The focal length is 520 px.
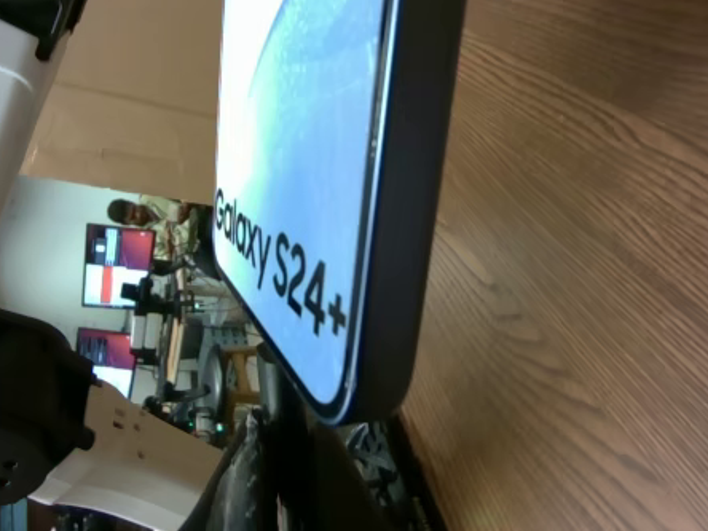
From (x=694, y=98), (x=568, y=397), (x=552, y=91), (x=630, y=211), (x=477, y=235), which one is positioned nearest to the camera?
(x=694, y=98)

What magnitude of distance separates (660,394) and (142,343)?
295.7 cm

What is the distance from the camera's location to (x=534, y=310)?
40.7 cm

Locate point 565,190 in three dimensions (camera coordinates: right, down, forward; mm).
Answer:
(153, -55, 392)

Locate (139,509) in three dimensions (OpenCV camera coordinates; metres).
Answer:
(-0.136, 0.154, 0.317)

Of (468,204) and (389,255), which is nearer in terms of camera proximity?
(389,255)

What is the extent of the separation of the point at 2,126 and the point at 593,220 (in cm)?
35.1

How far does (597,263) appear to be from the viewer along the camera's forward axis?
362 millimetres

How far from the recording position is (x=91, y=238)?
9.885 ft

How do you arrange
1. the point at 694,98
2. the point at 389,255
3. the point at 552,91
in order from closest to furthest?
1. the point at 389,255
2. the point at 694,98
3. the point at 552,91

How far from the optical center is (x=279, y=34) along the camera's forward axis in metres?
0.077

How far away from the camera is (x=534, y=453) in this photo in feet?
1.288

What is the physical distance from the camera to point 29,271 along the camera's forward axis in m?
3.567

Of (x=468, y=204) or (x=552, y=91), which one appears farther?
(x=468, y=204)

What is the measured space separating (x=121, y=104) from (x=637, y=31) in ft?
1.990

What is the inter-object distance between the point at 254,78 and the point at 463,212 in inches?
16.80

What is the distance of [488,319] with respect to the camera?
1.483 feet

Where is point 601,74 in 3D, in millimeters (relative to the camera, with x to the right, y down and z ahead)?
(172, -134, 374)

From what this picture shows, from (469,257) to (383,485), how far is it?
0.803 ft

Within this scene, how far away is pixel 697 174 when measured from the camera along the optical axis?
0.308 meters

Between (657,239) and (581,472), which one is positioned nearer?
(657,239)

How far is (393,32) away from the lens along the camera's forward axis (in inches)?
1.85

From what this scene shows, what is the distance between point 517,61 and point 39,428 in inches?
17.59
